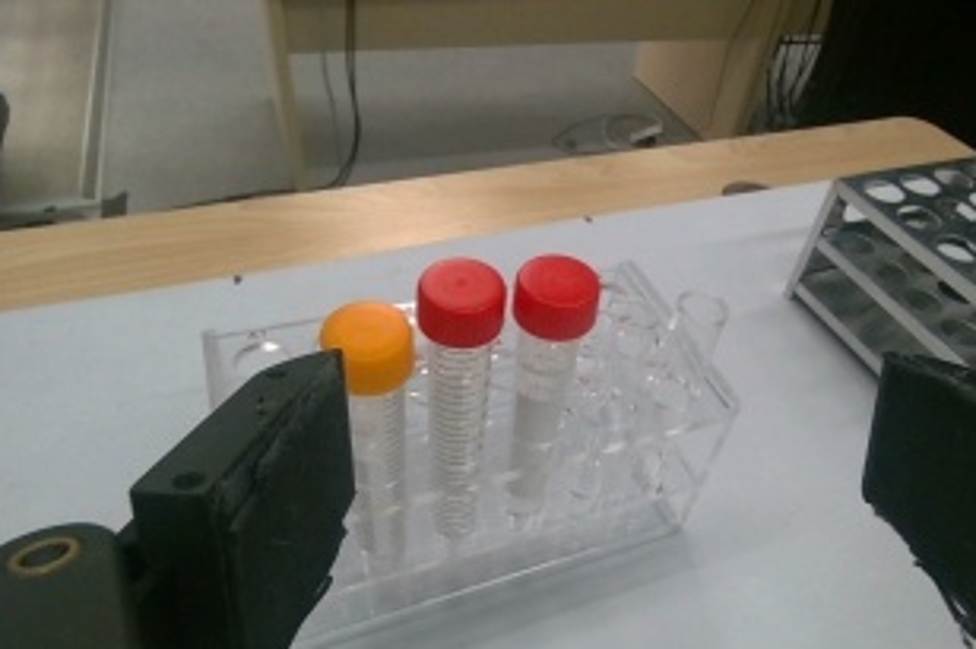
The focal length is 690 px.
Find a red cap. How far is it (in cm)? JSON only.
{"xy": [461, 286], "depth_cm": 15.9}
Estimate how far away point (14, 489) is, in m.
0.252
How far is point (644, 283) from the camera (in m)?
0.258
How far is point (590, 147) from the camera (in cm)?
190.4
